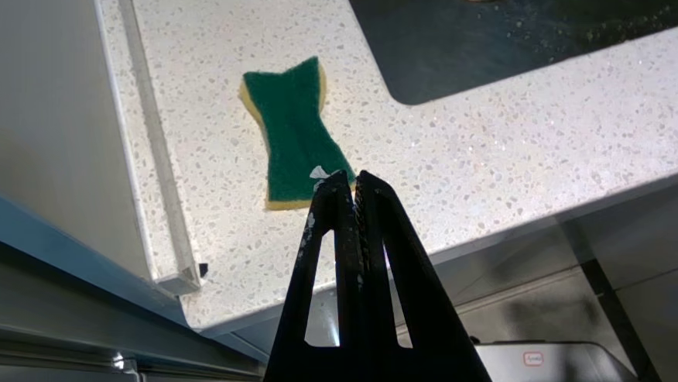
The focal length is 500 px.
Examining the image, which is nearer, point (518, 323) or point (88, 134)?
point (88, 134)

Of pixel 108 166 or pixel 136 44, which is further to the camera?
pixel 136 44

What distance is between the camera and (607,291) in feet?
3.469

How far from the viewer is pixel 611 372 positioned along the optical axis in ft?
2.825

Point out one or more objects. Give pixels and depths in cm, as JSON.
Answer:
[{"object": "sponge", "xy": [294, 132], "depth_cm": 32.9}]

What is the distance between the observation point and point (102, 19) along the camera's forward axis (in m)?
0.319

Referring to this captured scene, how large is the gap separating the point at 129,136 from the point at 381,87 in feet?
0.549

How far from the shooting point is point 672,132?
340mm

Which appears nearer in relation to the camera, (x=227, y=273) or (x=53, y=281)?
(x=53, y=281)

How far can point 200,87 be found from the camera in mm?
351

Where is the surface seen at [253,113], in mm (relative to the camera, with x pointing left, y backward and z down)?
(59, -342, -52)

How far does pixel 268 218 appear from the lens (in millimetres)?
315

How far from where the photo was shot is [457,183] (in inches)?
12.76

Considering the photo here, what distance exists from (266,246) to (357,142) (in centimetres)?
9.0

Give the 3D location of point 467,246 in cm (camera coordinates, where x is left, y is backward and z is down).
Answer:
(-7.8, -31.4, 3.4)

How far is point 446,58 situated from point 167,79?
38.7cm

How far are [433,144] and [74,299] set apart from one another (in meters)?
0.229

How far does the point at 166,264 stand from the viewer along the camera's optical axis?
26.4 cm
